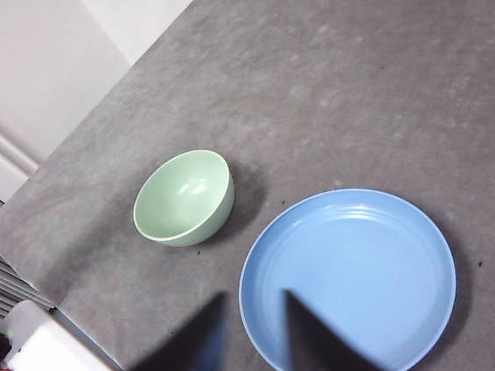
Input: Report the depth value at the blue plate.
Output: The depth is 39.0 cm.
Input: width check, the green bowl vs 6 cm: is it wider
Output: Yes.
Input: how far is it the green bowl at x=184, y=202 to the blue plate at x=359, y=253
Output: They're about 25.5 cm apart.
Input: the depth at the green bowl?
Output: Close to 54.0 cm.
